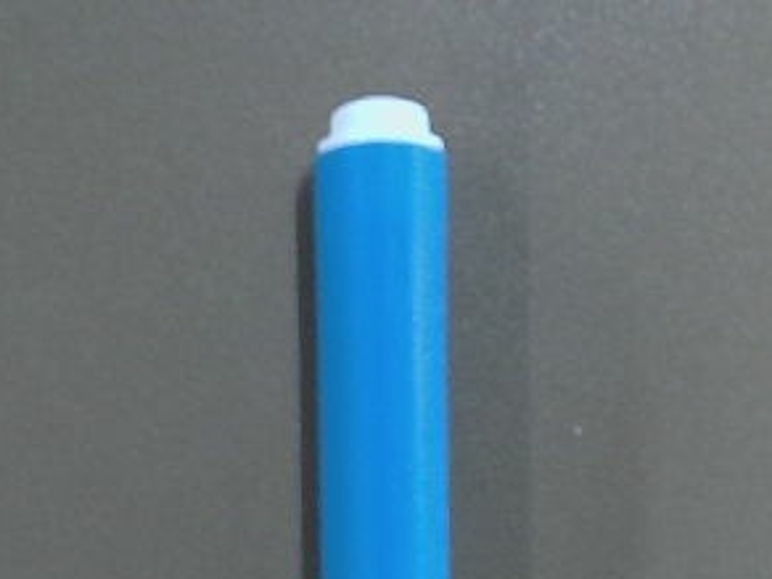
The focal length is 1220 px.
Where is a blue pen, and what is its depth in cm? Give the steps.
Pixel: (382, 252)
Edges: (324, 578), (448, 577)
Size in pixels = sqrt((448 - 324)**2 + (578 - 577)**2) = 124 px
Actual size ~ 1.5 cm
Depth = focal length * actual size / size in pixels = 1220 * 1.5 / 124 = 14.8 cm
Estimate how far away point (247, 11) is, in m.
0.155
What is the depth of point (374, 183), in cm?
14.1
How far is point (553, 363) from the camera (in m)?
0.157
